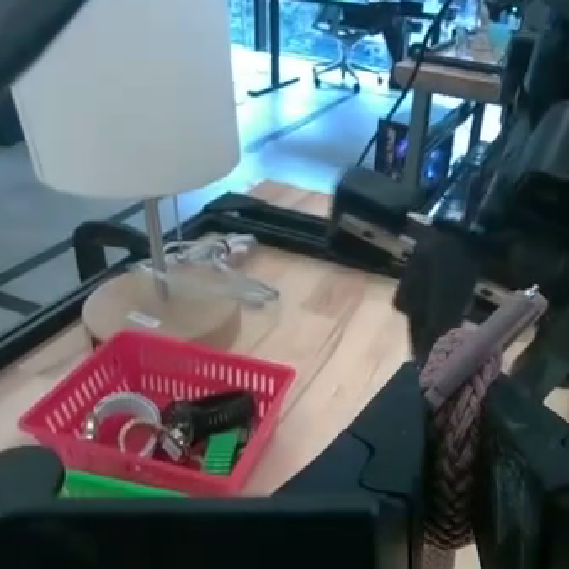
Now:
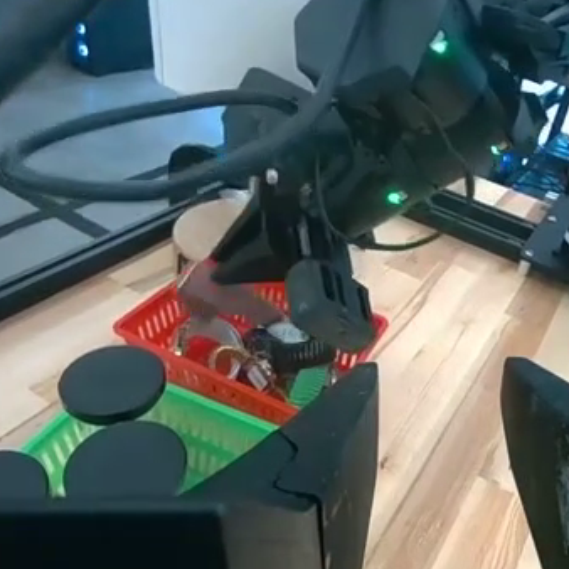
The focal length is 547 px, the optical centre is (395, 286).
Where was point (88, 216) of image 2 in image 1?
[12, 292]
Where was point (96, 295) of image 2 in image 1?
[4, 390]
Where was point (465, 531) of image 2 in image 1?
hidden
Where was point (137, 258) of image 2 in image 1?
[46, 344]
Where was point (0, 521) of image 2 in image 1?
on the gripper
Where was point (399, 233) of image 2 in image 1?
[311, 275]
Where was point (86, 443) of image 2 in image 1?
out of view
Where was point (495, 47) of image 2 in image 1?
moved
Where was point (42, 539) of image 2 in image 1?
on the gripper
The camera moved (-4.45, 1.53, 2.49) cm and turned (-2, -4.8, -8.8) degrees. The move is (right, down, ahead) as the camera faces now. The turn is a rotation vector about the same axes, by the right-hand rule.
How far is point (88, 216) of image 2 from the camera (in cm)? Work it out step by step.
Match in image 1: (12, 292)
Lens distortion: too large to triangulate
Estimated depth ≈ 201.1 cm
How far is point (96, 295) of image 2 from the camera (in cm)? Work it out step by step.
Match in image 1: (4, 390)
Lens distortion: too large to triangulate
Estimated depth ≈ 45.0 cm
